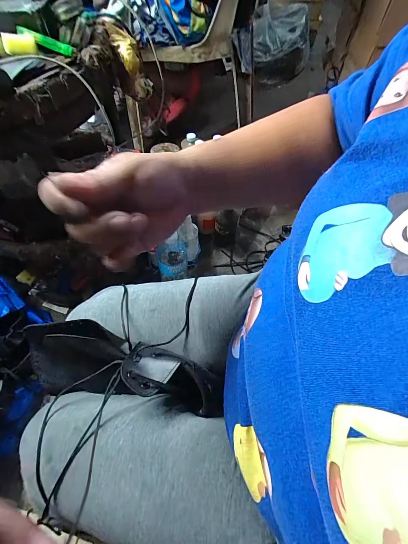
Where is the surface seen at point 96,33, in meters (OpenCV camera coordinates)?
(-0.169, -0.374, 0.451)

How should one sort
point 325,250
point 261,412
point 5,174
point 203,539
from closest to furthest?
point 325,250
point 261,412
point 203,539
point 5,174

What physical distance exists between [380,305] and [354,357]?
25 mm

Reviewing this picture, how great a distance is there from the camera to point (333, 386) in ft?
0.430

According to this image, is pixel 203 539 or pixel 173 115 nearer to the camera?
pixel 203 539

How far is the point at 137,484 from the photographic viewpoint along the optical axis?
25.2 centimetres

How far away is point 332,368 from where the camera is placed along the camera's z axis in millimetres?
134

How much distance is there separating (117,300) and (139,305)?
31mm

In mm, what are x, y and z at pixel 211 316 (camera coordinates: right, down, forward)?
(9, 53, 341)

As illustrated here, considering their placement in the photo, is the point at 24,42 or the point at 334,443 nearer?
the point at 334,443

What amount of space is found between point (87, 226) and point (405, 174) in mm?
200

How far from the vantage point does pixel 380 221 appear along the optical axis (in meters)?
0.139

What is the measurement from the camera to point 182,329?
0.330 meters

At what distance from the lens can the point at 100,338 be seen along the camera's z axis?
0.307m

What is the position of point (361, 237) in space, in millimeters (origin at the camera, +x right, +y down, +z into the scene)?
(78, -17, 142)

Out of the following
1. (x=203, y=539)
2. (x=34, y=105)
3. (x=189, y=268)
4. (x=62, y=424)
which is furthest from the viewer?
(x=189, y=268)

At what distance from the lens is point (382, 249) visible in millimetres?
134

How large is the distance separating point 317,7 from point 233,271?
59.15 inches

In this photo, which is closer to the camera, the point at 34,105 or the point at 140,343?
the point at 140,343

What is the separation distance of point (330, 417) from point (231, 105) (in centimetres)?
146.3

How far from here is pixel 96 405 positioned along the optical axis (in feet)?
0.982

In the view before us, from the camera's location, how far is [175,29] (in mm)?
746

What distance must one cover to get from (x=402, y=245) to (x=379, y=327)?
39 millimetres
